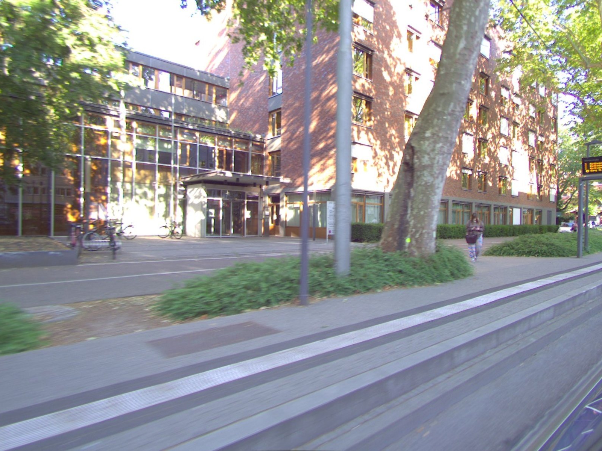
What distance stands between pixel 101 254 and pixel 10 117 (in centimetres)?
826

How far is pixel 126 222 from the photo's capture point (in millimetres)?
19366

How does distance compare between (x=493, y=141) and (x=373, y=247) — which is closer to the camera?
(x=373, y=247)

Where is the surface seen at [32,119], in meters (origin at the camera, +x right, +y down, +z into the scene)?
(-10.31, -3.90, 14.17)

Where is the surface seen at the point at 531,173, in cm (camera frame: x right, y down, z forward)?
(2688, -580, 4380)

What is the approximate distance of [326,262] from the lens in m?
6.74

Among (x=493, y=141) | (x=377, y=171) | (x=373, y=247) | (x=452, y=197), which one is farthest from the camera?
(x=493, y=141)

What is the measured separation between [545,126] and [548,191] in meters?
7.84

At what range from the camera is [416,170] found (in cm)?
793

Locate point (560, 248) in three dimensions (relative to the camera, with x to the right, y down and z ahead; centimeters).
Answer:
(989, 84, 1438)

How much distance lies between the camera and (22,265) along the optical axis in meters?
9.49

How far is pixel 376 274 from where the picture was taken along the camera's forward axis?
6714 mm

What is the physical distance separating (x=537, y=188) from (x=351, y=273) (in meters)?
47.7

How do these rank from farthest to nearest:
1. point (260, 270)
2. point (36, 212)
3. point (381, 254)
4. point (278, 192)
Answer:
point (278, 192)
point (36, 212)
point (381, 254)
point (260, 270)

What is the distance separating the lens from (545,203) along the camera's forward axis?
47305mm

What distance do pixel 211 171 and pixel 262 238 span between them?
4.86 meters

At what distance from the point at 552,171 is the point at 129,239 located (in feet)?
169

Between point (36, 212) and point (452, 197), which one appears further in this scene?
point (452, 197)

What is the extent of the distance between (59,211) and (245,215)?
10.5 meters

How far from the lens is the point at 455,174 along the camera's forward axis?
32.1m

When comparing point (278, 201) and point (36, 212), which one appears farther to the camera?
point (278, 201)

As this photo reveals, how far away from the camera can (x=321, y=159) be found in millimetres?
23846

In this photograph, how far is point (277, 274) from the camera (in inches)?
234
